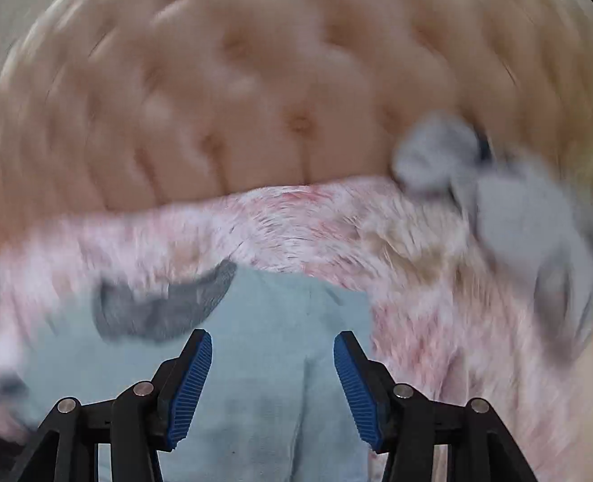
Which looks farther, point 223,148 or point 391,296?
point 223,148

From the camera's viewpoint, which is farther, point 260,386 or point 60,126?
point 60,126

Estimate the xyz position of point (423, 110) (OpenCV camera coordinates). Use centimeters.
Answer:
(18.6, -19.0, 33.8)

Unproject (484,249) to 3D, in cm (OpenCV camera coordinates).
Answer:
(16.8, 0.4, 20.5)

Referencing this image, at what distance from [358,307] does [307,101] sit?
290mm

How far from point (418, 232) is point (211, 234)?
0.22 meters

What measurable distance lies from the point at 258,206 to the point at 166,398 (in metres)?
0.29

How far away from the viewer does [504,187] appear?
246mm

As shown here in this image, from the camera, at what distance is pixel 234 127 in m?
0.37

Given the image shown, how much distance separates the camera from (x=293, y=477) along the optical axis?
4.26 inches

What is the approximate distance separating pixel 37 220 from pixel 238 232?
62.3 centimetres

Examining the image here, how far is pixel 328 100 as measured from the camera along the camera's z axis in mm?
345

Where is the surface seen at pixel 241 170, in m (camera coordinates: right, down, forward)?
(-0.084, -0.110, 0.418)

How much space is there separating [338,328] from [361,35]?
0.35 meters

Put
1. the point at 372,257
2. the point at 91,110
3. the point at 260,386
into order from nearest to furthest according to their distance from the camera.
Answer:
the point at 260,386, the point at 372,257, the point at 91,110

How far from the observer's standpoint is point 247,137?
38.3 centimetres

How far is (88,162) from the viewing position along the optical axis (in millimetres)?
395

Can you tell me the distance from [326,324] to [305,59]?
0.32 m

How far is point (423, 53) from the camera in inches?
11.10

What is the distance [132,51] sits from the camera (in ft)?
0.94

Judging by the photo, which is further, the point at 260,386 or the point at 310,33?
the point at 310,33

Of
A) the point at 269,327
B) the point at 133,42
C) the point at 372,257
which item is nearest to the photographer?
the point at 269,327

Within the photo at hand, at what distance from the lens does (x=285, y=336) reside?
0.18 m
